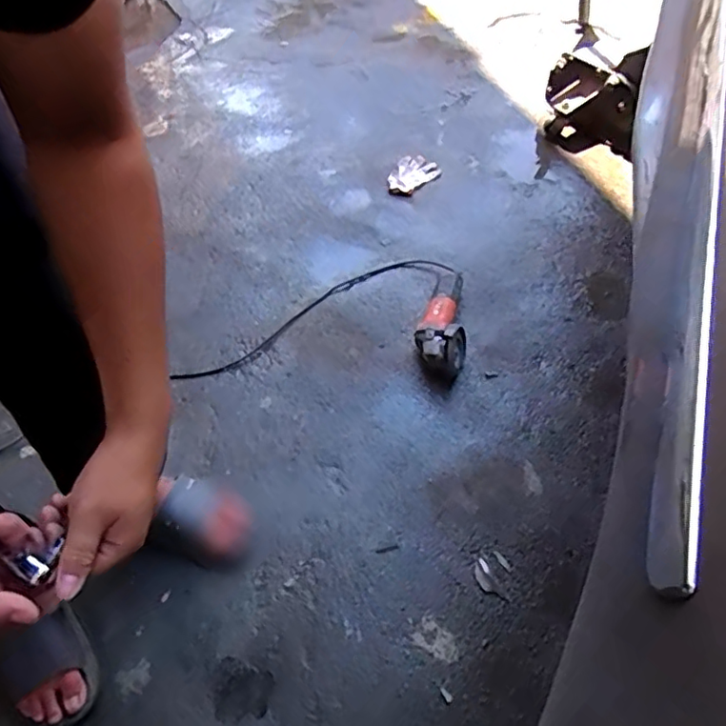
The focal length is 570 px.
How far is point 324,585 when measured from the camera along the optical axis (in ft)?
3.03

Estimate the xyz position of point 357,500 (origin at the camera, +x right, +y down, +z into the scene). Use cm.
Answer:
(-0.9, 24.3, 101.3)

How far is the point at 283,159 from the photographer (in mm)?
1642

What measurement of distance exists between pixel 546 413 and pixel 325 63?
60.39 inches

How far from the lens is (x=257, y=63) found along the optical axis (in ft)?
6.59

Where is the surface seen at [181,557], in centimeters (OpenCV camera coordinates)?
(-30.1, 32.3, 95.0)

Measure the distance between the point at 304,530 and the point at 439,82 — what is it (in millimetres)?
1559

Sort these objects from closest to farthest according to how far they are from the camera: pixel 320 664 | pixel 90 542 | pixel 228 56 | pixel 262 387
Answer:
pixel 90 542 < pixel 320 664 < pixel 262 387 < pixel 228 56

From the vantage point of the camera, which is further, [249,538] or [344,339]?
[344,339]

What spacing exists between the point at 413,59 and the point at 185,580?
1.87 metres

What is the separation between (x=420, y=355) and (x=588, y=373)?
0.34 meters

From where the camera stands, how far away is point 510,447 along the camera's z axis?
106.4cm

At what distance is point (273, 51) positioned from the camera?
207.2 cm

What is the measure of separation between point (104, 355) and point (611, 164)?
1.50 meters

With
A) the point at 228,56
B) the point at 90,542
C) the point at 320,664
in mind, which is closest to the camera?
the point at 90,542

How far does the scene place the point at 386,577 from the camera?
93.1 cm

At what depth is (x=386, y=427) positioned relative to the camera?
109.4 cm

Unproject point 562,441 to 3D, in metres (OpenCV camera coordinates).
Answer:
(0.374, 0.147, 1.074)

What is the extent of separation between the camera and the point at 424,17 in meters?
2.18

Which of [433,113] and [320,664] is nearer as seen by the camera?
[320,664]

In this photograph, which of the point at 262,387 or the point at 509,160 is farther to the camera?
the point at 509,160

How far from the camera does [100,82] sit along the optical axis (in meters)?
0.40

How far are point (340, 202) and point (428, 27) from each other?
3.500 ft
